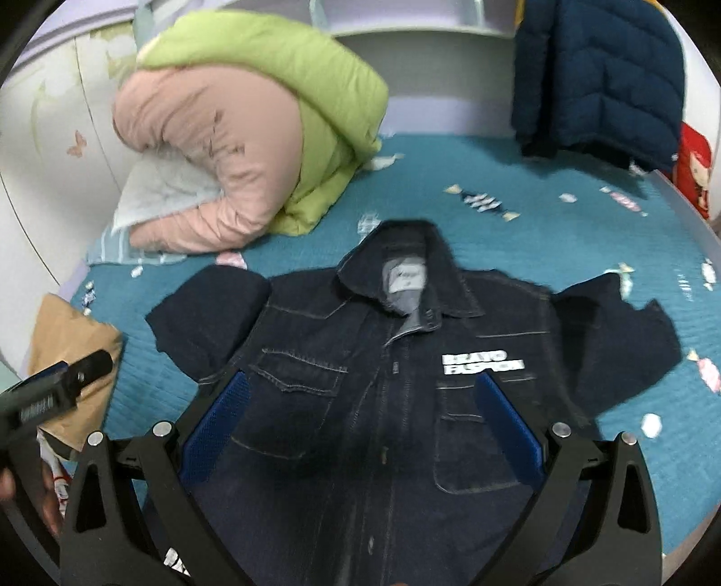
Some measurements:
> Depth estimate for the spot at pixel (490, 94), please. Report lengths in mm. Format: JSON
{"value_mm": 667}
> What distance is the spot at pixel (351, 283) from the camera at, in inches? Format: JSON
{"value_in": 14}
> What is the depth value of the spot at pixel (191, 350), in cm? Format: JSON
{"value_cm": 31}
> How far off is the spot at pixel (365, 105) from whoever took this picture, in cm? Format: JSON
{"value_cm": 50}
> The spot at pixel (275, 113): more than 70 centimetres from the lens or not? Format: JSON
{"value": false}
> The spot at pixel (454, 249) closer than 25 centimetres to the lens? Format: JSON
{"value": false}
